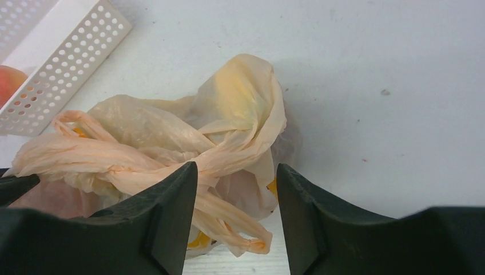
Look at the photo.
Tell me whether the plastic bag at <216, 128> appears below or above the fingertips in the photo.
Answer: Above.
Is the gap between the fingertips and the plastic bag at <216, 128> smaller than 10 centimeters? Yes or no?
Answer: Yes.
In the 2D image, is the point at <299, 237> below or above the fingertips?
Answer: Below.
